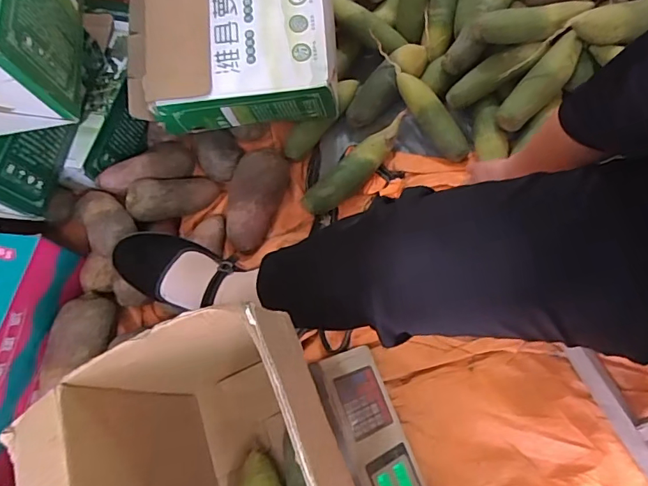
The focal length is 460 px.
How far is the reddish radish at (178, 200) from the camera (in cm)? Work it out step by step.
Edge pixels: (125, 197), (219, 195)
Actual size ≈ 14.8 cm
Size in pixels = √((219 − 125)² + (197 − 195)²) = 94 px
Distance = focal length × actual size / size in pixels = 460 × 14.8 / 94 = 72.4 cm
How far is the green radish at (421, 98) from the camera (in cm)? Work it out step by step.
Edge pixels: (402, 44), (458, 161)
Actual size ≈ 22.3 cm
Size in pixels = √((458 − 402)² + (161 − 44)²) = 130 px
Distance = focal length × actual size / size in pixels = 460 × 22.3 / 130 = 78.9 cm
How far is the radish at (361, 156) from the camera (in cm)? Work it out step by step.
Edge pixels: (304, 207), (405, 112)
Actual size ≈ 23.0 cm
Size in pixels = √((405 − 304)² + (207 − 112)²) = 139 px
Distance = focal length × actual size / size in pixels = 460 × 23.0 / 139 = 76.1 cm
